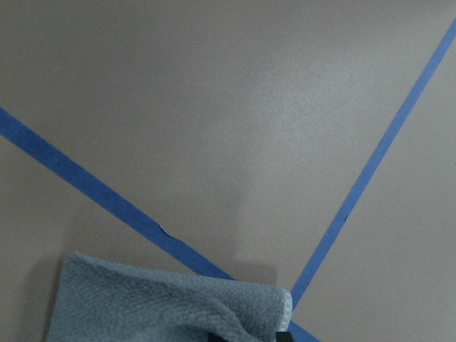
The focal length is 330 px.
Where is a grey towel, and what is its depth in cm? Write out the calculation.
Position in the image: (110, 302)
Endpoints: (57, 297), (290, 297)
Apparent size = 290 - 57 = 233 px
True size ≈ 12.6 cm
Distance from the camera = focal length · true size / apparent size = 330 · 12.6 / 233 = 17.8 cm
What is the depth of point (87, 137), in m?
0.171
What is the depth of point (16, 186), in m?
0.160
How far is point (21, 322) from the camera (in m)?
0.161
